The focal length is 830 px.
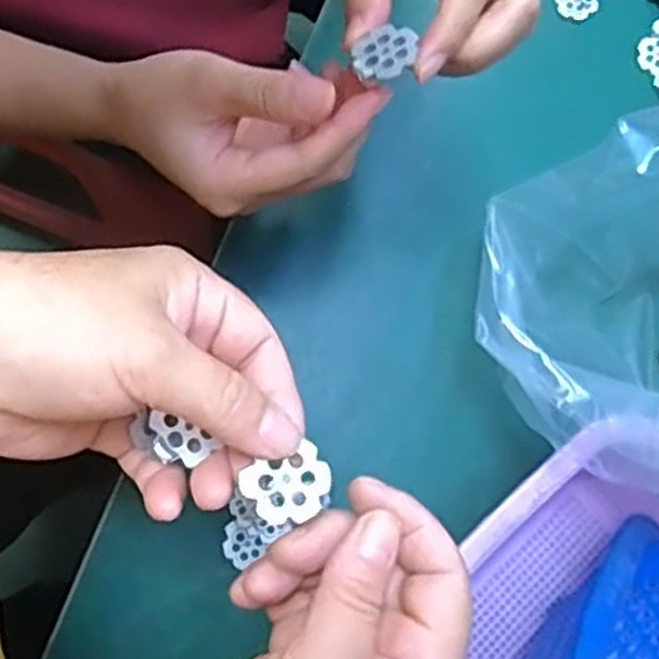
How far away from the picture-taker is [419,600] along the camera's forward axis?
259 mm

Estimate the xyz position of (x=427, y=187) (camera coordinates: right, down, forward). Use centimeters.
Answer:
(5.9, -8.6, 49.9)

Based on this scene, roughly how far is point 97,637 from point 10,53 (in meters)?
0.310

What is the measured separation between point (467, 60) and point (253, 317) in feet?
0.424

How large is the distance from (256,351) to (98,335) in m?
0.060

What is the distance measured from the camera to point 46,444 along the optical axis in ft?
0.835

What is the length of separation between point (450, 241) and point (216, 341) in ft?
0.863

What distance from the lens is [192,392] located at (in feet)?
0.769

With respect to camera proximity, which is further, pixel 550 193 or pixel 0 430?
pixel 550 193

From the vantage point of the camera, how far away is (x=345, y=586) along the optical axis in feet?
0.823

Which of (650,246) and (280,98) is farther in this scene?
(650,246)

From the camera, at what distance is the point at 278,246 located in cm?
49.4

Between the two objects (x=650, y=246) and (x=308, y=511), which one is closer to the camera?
(x=308, y=511)

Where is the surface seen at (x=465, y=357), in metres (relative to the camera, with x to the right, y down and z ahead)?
(0.080, 0.016, 0.492)

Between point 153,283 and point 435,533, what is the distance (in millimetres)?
118

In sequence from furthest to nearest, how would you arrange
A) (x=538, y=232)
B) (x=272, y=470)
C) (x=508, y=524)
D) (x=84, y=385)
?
(x=538, y=232)
(x=508, y=524)
(x=272, y=470)
(x=84, y=385)

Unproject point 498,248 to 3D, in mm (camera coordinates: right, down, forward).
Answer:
(89, -43, 439)

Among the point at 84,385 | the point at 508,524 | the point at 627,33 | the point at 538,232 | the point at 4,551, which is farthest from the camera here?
the point at 4,551

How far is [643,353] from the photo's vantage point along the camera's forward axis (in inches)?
19.58

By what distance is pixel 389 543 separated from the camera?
261 mm

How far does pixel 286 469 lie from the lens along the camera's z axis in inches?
10.21

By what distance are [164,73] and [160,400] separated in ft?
0.518

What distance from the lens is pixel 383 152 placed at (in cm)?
49.5
